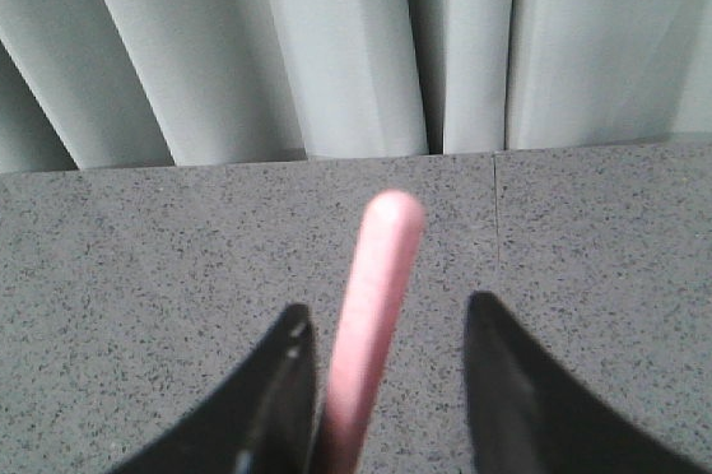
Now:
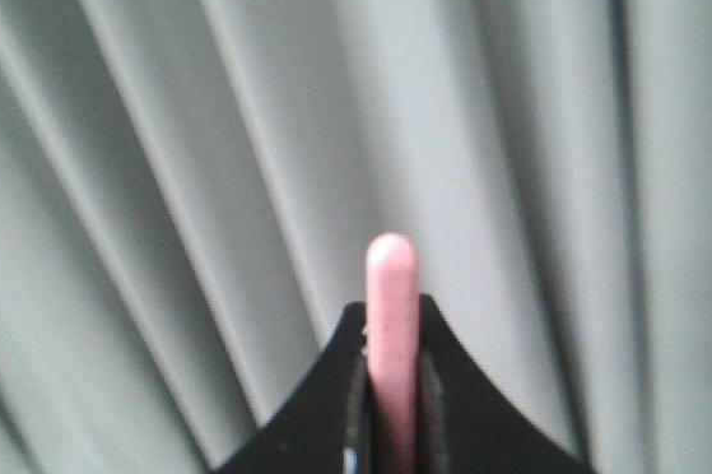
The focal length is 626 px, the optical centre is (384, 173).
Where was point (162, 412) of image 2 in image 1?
out of view
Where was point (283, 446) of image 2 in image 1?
on the gripper
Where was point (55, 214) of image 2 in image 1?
out of view
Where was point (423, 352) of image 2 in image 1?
on the gripper
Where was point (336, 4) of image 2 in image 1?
out of view
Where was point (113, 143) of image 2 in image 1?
out of view
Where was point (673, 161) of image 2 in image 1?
out of view
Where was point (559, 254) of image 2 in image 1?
out of view
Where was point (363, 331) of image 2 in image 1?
on the gripper
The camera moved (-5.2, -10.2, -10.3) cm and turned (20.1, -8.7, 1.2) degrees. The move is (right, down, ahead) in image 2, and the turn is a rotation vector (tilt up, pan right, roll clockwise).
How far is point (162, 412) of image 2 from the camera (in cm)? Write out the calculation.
Match in image 1: out of view, so can't triangulate
Depth by eye: about 59.5 cm
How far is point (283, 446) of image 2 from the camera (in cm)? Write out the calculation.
Match in image 1: it moves with the camera, so can't triangulate
Depth by eye: about 6.9 cm
